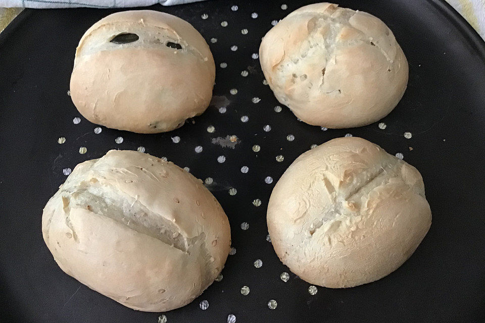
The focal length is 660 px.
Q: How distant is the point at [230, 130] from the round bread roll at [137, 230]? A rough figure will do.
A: They're about 11 cm apart.
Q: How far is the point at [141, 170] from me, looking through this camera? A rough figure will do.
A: That's 38 cm.
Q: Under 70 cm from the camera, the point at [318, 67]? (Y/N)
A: Y.
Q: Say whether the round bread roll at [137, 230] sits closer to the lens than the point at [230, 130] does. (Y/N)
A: Y.
